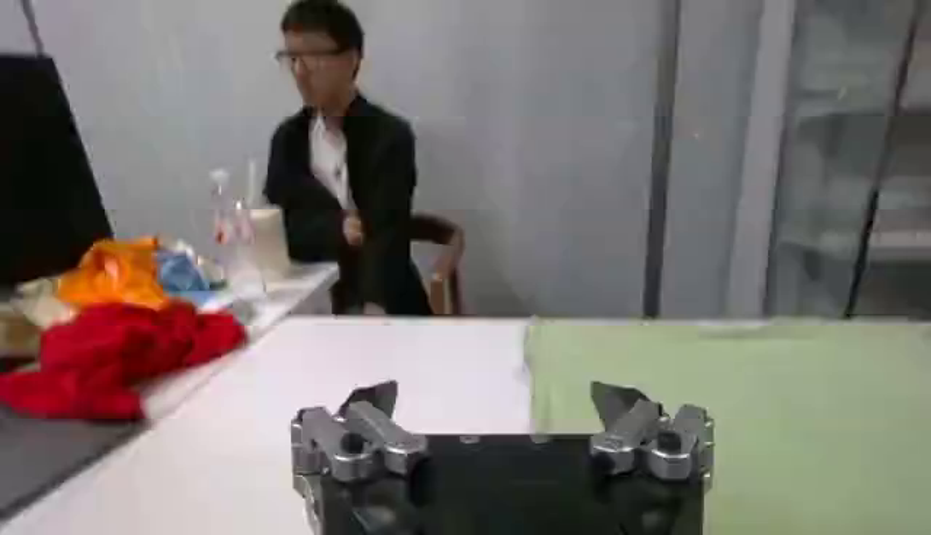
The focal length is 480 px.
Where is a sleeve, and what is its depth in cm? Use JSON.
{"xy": [386, 249], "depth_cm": 106.9}
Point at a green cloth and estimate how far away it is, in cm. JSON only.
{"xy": [812, 390], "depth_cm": 51.2}
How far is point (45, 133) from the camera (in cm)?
84.1
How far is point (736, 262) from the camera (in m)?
1.810
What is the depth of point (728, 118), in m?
1.716
